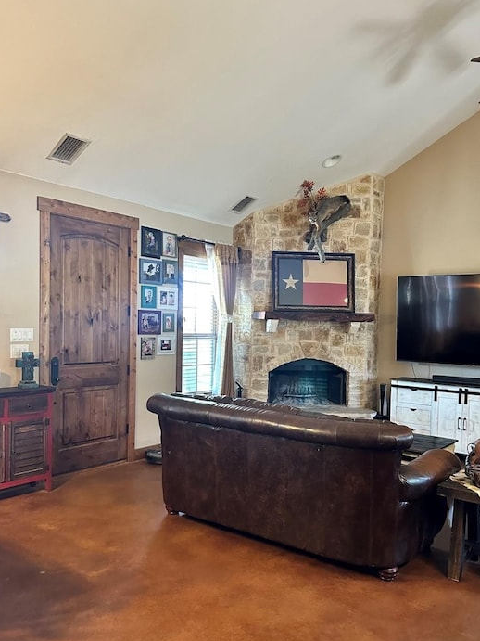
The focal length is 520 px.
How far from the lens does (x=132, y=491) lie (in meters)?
4.55

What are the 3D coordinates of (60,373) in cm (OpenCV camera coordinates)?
(-168, 50, 494)

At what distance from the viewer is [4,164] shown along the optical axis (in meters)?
4.51

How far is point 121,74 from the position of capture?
3.89m

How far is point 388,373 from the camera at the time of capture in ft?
21.4

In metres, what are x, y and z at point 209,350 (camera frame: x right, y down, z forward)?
(-0.37, 0.37, 6.50)

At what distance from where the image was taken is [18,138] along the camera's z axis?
4270 mm

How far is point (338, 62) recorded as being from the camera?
433cm

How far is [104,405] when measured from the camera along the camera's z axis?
5314 millimetres

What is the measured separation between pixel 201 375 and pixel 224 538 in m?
3.03

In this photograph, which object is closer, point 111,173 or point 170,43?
point 170,43

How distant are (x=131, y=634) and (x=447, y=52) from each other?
16.4ft

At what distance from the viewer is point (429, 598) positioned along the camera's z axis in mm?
2738

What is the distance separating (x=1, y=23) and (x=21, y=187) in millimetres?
1604

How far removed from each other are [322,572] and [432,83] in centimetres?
448

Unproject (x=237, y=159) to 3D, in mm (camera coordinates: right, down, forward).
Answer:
(-20, -1637, 5386)

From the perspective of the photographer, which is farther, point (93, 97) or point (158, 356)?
point (158, 356)

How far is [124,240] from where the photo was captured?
216 inches

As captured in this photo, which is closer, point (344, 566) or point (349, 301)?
point (344, 566)

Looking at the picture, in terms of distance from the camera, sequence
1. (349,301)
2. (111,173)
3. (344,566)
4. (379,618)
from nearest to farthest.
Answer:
(379,618)
(344,566)
(111,173)
(349,301)

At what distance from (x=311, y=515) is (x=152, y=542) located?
1.12m

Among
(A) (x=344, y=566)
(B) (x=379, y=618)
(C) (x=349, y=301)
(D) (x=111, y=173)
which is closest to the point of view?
(B) (x=379, y=618)

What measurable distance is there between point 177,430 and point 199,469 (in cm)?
33
